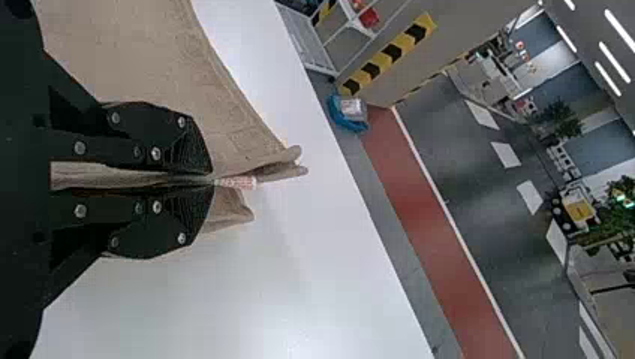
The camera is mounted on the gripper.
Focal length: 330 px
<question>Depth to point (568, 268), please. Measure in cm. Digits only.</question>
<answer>561.3</answer>
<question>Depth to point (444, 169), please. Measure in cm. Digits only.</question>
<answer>344.1</answer>
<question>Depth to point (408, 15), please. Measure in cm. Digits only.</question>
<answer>205.7</answer>
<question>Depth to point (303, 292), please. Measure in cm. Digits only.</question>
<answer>31.8</answer>
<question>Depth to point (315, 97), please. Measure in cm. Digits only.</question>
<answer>51.6</answer>
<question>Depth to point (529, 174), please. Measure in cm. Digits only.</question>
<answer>778.5</answer>
